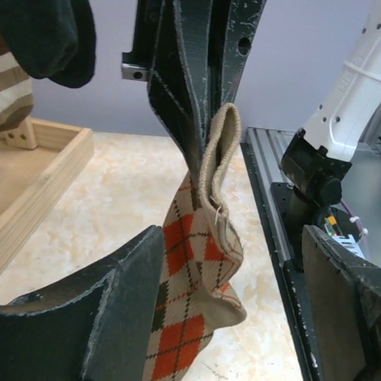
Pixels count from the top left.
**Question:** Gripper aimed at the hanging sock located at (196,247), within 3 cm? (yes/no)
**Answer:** No.

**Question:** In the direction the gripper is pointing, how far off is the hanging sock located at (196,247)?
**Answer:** 3 cm.

